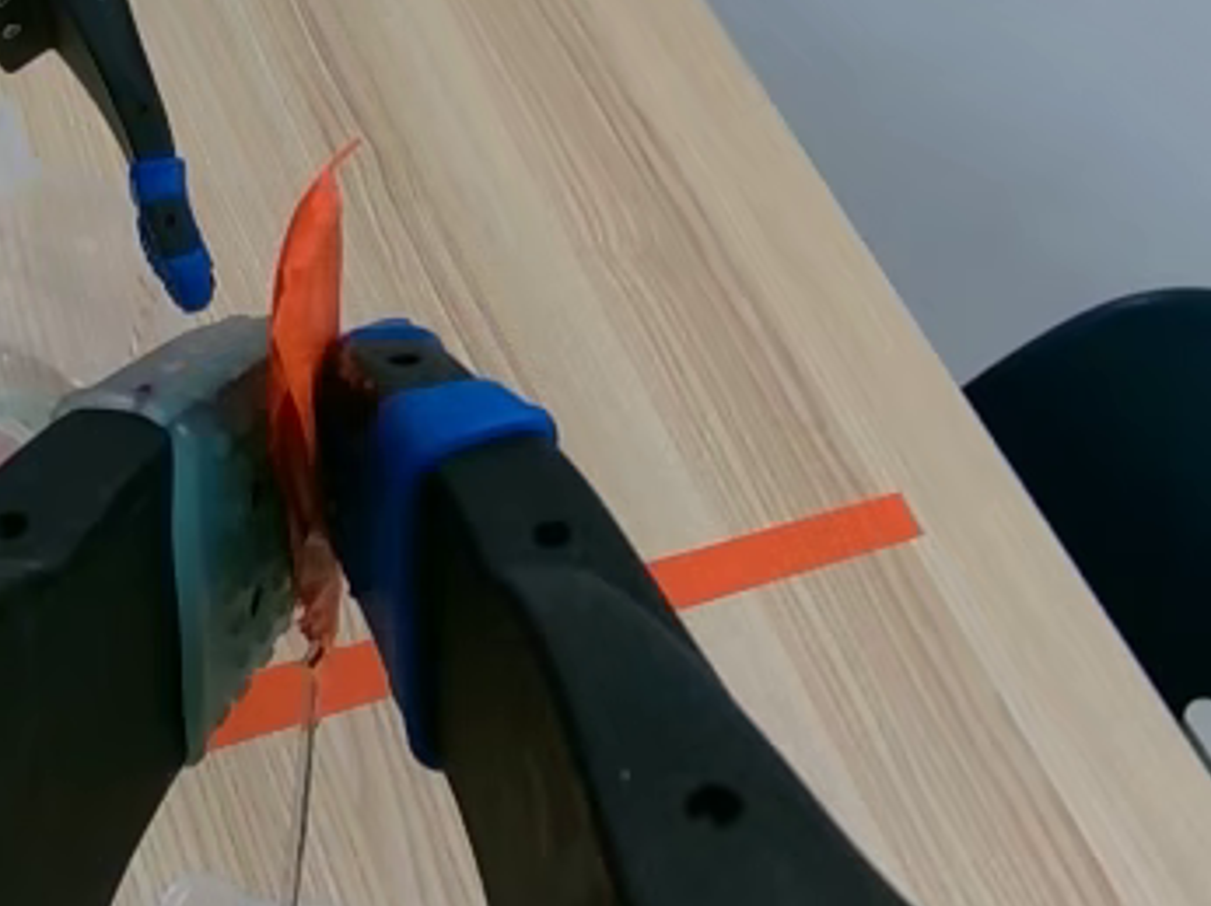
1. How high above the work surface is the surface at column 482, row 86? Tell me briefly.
Its height is 0.0 centimetres.
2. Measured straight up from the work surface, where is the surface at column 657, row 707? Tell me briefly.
Its height is 34.2 centimetres.
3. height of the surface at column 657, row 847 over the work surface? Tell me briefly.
Its height is 34.6 centimetres.
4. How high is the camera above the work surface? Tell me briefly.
It's 40.5 centimetres up.
